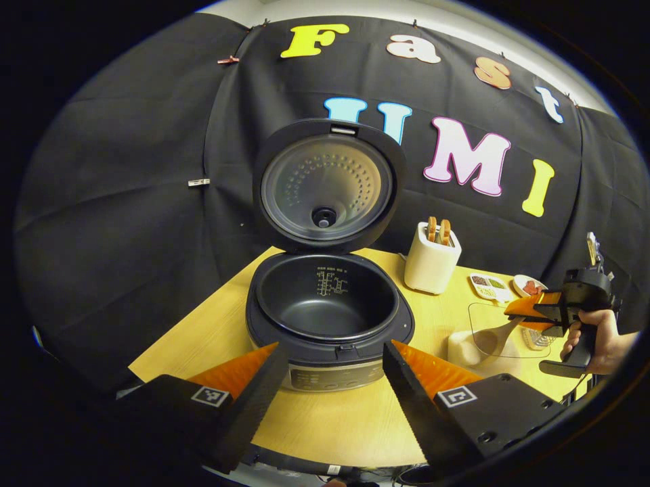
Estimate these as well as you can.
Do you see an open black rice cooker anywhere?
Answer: yes
